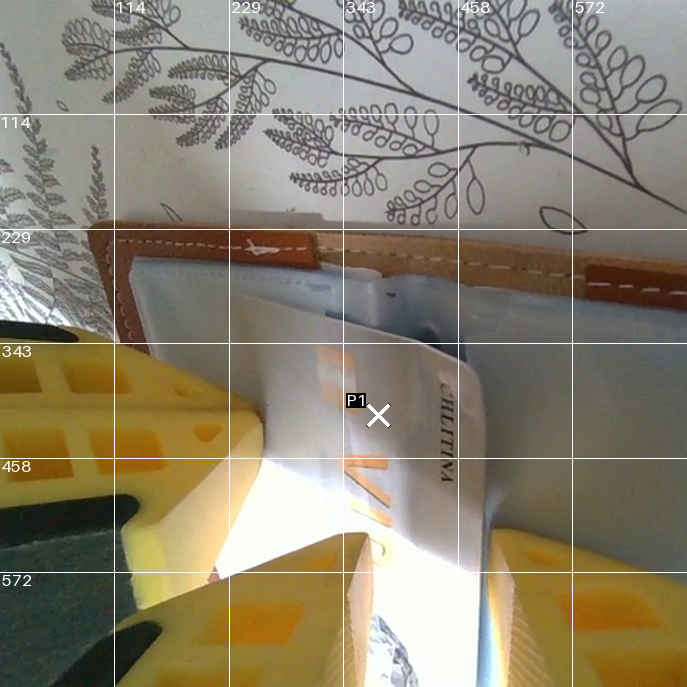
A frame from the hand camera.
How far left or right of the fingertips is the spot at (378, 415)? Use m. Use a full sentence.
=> The lateral offset of the spot at (378, 415) from the gripper fingertips is 0.008 m left.
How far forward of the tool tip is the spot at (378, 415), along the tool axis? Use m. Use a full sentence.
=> The remaining forward travel before the fingers are even with the spot at (378, 415) is 0.009 m.
